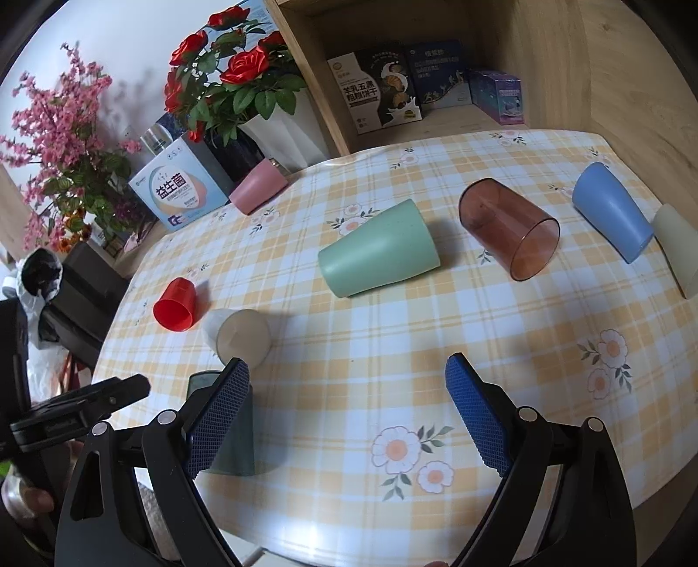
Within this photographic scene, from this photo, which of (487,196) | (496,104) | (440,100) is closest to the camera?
(487,196)

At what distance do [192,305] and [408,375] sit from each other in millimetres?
320

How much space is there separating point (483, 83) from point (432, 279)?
55.0cm

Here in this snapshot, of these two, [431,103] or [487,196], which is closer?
[487,196]

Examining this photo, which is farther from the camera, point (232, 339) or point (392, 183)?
point (392, 183)

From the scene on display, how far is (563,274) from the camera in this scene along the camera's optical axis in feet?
0.665

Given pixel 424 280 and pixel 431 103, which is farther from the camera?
pixel 431 103

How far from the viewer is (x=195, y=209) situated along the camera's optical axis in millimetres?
669

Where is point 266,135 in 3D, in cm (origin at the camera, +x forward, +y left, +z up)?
(43.9, 14.8, 29.5)

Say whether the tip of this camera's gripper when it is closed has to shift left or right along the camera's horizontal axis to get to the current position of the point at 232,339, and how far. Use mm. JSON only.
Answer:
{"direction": "left", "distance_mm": 109}

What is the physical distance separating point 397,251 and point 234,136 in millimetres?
360

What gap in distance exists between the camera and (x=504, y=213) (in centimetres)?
20.0

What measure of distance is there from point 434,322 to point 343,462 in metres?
0.145

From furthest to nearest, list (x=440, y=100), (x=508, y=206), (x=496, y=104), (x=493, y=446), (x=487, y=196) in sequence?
(x=440, y=100) > (x=496, y=104) > (x=487, y=196) > (x=508, y=206) > (x=493, y=446)

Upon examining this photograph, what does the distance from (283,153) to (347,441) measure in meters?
0.500

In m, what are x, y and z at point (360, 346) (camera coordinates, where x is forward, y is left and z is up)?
(0.246, -0.015, -0.052)

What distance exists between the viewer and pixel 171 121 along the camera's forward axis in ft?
1.768

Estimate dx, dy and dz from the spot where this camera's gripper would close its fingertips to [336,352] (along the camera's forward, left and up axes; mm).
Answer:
(122, 9, -22)

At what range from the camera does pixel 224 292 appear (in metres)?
0.372

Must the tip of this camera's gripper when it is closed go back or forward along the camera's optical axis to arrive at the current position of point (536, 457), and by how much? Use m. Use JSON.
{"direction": "back", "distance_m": 0.079}

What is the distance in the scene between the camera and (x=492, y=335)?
20.4cm

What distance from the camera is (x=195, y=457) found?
6.4 cm

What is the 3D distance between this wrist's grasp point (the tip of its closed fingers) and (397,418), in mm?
101

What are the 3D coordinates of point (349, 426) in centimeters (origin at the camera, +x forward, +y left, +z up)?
(20.4, -0.5, -11.3)

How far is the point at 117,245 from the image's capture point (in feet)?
3.401

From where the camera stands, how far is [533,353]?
179 mm

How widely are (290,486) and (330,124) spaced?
20.19 inches
